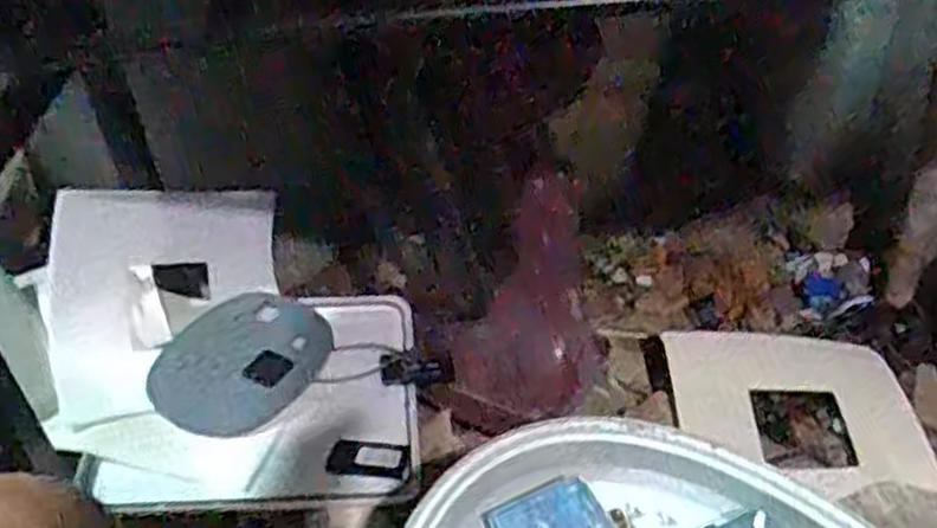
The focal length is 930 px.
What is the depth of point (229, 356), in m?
0.95
